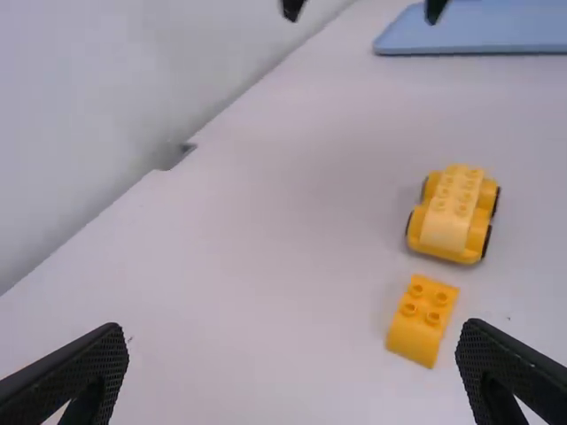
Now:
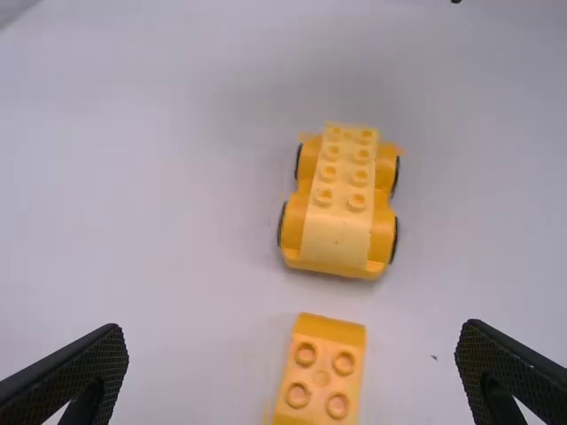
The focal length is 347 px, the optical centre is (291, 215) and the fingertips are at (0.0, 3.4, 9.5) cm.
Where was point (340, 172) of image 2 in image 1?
[452, 192]
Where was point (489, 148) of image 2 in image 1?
out of view
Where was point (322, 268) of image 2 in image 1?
[434, 252]
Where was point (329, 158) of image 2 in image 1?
[445, 185]
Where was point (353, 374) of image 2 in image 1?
[446, 306]
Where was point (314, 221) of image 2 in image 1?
[430, 220]
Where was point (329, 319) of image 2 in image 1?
[435, 278]
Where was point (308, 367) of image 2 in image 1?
[418, 297]
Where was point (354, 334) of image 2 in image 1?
[451, 288]
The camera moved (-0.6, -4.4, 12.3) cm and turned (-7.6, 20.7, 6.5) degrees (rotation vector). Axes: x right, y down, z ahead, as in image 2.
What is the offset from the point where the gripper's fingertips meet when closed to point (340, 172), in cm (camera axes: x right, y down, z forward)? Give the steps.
Match in image 1: (452, 192)
Lens distortion: small
With the camera's turn undone = (452, 192) rotated by (7.6, -20.7, -6.5) degrees = (312, 139)
Disparity in y = 139 − 172 = -33 px
Pixels from centre = 139 − 215 = -76 px
Depth = (focal length × move down − pixels from centre × move ahead) ÷ disparity = (347 × (-4.4) − (-76) × 12.3) ÷ (-33) = (-1526.8 − (-934.8)) ÷ (-33) = -592 ÷ (-33) = 17.9 cm
Right of the camera = (x − centre x) × depth ÷ focal length = (340 − 291) × 17.9 ÷ 347 = 2.5 cm
Down from the camera = (y − centre y) × depth ÷ focal length = (172 − 215) × 17.9 ÷ 347 = -2.2 cm
Offset = (right, down, depth) − fingertips = (2.5, -2.2, 17.9) − (0.0, 3.4, 9.5) = (2.5, -5.6, 8.4) cm
Would closing now pinch that exact spot? no
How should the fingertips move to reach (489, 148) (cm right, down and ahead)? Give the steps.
Match in image 1: out of view, so can't triangulate
Depth ≈ 24.4 cm
Right of the camera ≈ 14.1 cm
Down from the camera ≈ -4.8 cm
Offset = (right, down, depth) − fingertips = (14.1, -4.8, 24.4) − (0.0, 3.4, 9.5) = (14.1, -8.2, 14.9) cm
Would closing now pinch that exact spot? no
